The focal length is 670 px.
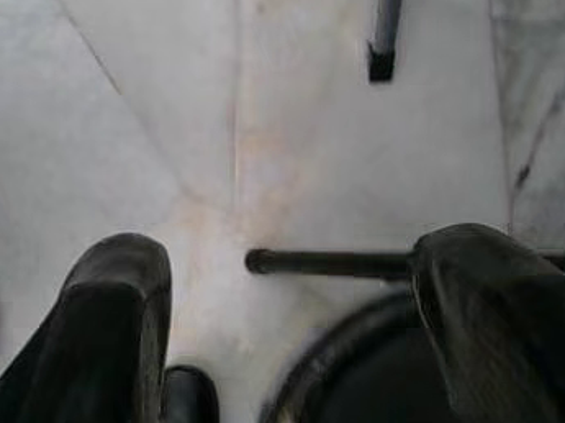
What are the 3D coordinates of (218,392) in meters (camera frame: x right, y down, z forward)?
(-0.059, 0.167, 0.608)

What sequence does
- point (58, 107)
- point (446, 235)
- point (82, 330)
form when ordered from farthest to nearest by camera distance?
point (58, 107) → point (446, 235) → point (82, 330)

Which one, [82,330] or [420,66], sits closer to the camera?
[82,330]

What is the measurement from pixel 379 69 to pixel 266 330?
262mm

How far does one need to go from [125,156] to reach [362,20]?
258mm

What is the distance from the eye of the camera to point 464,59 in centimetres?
63.3

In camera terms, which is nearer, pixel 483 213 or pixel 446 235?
pixel 446 235

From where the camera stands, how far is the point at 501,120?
2.090 feet

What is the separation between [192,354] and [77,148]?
222mm

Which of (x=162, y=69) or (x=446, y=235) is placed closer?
(x=446, y=235)

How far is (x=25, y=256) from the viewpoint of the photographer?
0.598 metres

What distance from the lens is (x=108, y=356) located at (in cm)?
6.4

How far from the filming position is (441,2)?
63.1 centimetres

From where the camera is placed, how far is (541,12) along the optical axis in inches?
25.06

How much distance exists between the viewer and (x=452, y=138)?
2.074 ft

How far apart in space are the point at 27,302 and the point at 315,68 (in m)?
0.351

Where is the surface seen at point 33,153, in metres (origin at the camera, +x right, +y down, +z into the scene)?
(-0.236, -0.055, 0.600)

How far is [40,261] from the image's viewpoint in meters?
0.599

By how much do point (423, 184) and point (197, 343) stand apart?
257 millimetres

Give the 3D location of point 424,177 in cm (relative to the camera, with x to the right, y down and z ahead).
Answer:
(13.1, -3.2, 62.9)

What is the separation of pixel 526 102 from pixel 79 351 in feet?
2.085

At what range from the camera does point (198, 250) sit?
2.005 feet

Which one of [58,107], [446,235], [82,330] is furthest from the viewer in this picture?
[58,107]
